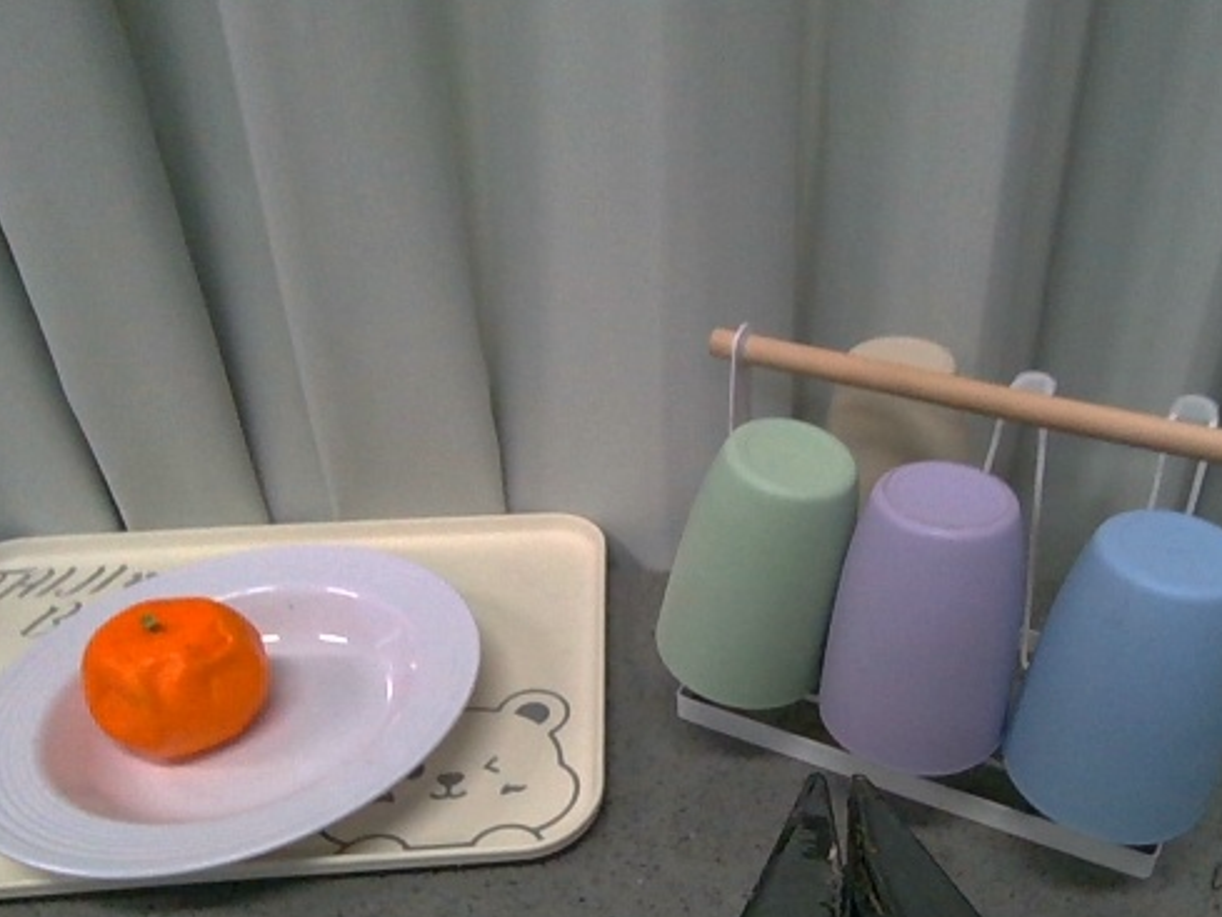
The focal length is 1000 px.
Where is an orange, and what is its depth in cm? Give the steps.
Location: (176, 665)
Endpoints: (150, 600), (201, 752)
Size in pixels = √((201 - 150)² + (752 - 600)²) = 160 px
Real size ≈ 7.4 cm
Distance from the camera = focal length × real size / size in pixels = 1000 × 7.4 / 160 = 46.2 cm
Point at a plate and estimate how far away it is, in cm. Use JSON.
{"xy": [371, 640], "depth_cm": 53.3}
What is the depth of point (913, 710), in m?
0.380
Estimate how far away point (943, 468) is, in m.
0.378
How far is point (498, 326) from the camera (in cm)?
56.6
